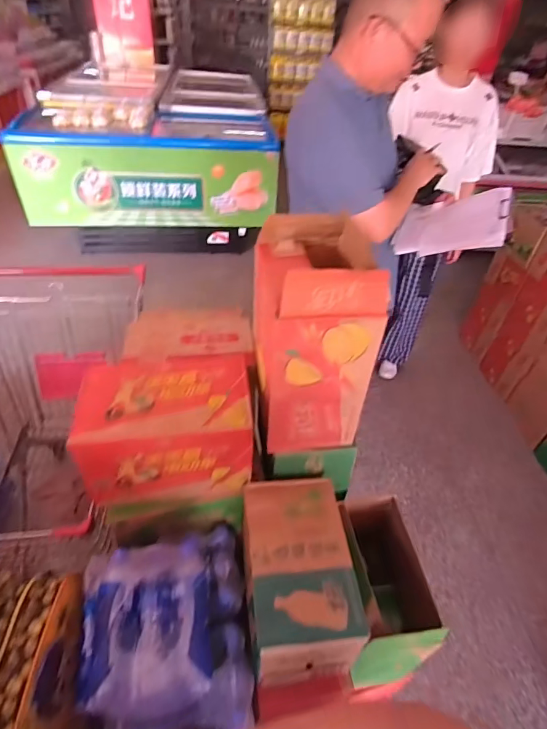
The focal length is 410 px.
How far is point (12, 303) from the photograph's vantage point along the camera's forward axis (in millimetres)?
1283

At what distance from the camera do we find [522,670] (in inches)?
55.15

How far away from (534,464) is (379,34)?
208.1 centimetres

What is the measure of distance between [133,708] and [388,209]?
121.4cm

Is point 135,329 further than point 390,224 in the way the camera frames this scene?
No

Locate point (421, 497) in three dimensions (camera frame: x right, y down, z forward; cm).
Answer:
(69.2, 62.3, 192.9)

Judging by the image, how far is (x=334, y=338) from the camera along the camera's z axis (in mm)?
706

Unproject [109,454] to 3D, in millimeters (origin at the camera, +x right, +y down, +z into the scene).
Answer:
(-304, 166, 760)

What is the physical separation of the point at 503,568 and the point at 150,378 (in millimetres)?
1655

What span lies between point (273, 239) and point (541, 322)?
185.0cm

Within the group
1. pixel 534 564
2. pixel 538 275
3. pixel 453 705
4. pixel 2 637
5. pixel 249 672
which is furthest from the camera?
pixel 538 275

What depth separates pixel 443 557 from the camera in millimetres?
1672

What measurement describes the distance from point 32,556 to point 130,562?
1.402ft

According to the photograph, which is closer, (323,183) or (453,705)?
(323,183)

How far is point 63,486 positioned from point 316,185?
1.07 m

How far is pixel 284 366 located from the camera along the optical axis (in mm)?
723

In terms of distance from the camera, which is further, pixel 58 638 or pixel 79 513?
pixel 79 513

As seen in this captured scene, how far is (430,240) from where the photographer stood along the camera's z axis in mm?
1192

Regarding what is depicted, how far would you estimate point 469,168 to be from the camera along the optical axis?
174.1cm

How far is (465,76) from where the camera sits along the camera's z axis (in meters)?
1.57

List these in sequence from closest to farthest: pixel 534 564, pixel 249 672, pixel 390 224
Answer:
pixel 249 672 < pixel 390 224 < pixel 534 564

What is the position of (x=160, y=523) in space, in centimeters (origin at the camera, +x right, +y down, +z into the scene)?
(-25.4, 35.6, 92.2)

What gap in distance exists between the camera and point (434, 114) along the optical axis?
164.2cm
